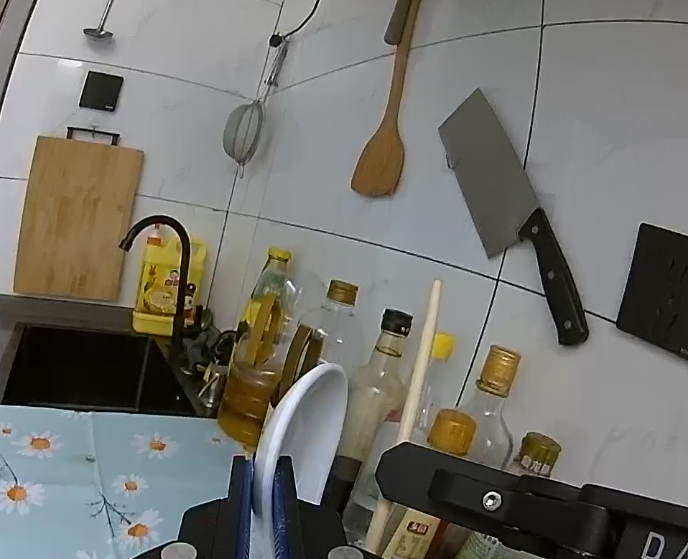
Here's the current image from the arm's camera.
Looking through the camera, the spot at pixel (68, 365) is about 832 millimetres away.
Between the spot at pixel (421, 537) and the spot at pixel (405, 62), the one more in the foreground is the spot at pixel (421, 537).
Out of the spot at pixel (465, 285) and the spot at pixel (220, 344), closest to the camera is the spot at pixel (465, 285).
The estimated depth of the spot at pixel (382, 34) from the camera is 657 millimetres.
